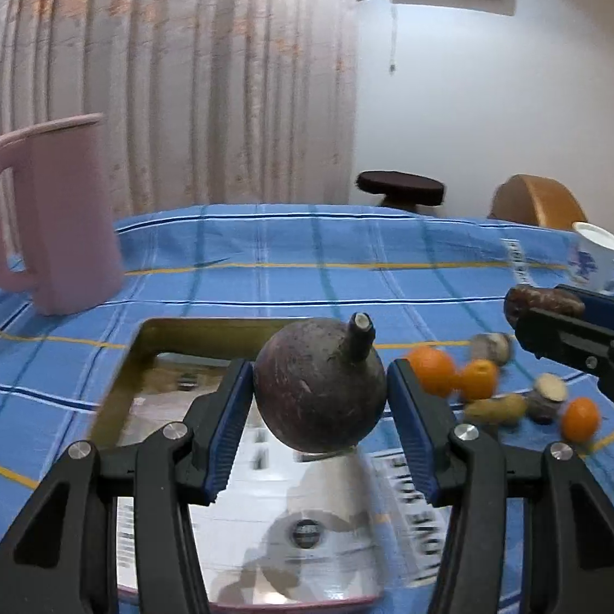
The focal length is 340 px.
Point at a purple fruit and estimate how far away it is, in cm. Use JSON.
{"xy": [318, 372], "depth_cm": 10.1}
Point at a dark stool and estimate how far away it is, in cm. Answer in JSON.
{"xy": [403, 190], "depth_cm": 205.7}
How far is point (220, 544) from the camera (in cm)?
13.3
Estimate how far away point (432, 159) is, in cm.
244.7
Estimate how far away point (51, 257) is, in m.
0.278
